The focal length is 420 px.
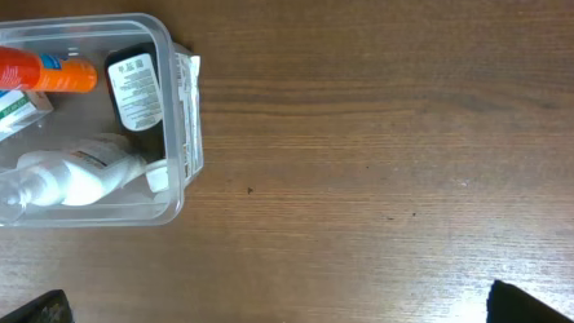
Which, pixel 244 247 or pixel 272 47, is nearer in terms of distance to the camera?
pixel 272 47

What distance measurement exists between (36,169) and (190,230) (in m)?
0.152

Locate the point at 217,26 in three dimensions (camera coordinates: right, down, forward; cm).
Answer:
(-5.7, -11.0, 33.9)

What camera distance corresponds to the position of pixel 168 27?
34.2 cm

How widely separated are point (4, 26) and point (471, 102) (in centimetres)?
33.3

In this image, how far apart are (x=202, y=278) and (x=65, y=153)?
16.9 centimetres

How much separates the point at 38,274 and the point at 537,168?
454 millimetres

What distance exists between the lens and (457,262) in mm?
358

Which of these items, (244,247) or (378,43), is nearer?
(378,43)

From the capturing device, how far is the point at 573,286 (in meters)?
0.354

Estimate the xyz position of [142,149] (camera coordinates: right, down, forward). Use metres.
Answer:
(-0.111, -0.009, 0.318)

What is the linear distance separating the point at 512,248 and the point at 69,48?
15.41 inches

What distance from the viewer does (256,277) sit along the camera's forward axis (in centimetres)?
37.4

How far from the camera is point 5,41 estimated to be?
261 millimetres

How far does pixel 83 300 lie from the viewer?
1.290ft

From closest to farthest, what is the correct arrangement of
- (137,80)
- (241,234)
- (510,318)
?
(510,318)
(137,80)
(241,234)

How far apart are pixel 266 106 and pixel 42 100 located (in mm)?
195

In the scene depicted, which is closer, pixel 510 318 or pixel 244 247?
pixel 510 318

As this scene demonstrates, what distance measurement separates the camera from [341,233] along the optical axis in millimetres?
361

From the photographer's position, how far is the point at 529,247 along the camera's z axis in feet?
1.152

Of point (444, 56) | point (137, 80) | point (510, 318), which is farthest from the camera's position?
point (444, 56)

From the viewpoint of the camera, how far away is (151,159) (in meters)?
0.318

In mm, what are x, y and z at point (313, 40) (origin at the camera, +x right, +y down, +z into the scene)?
(21, -96, 336)
